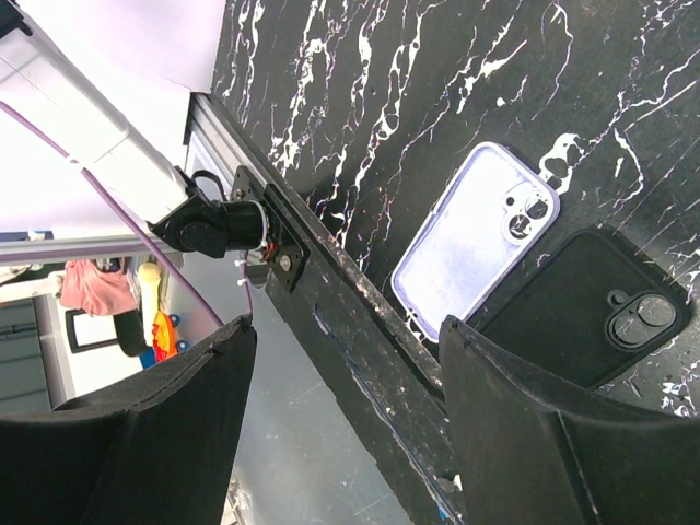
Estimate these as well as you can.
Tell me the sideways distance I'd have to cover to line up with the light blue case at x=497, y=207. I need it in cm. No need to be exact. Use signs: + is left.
-10
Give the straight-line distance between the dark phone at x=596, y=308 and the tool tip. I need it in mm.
182
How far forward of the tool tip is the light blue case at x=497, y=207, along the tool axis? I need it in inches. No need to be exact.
6
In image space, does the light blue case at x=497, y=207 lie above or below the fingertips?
above
